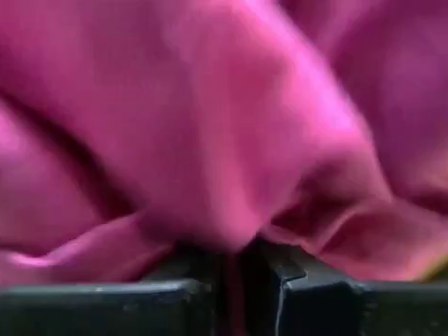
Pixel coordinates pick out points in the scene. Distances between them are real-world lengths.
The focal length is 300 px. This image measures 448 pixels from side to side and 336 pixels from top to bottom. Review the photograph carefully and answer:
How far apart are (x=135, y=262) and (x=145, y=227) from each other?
0.010m

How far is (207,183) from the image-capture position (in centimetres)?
7.6

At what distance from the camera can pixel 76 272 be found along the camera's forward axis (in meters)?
0.076

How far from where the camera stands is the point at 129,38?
64 millimetres

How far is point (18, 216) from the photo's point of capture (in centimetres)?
7.0

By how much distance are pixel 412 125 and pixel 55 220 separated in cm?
10.7

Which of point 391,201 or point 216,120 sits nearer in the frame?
point 216,120

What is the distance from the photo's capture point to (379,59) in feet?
0.307

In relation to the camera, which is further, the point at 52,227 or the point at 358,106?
the point at 358,106

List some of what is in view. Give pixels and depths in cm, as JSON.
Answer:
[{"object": "magenta towel", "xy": [224, 210], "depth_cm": 7.9}]

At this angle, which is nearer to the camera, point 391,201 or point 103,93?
point 103,93

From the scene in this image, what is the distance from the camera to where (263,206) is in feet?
0.272

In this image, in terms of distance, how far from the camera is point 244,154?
78 mm

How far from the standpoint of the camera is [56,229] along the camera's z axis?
74 mm

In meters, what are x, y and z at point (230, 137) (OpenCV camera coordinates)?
(0.001, -0.008, 0.075)

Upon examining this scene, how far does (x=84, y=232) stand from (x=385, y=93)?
0.097 metres

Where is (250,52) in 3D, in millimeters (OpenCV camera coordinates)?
(6, -26, 70)
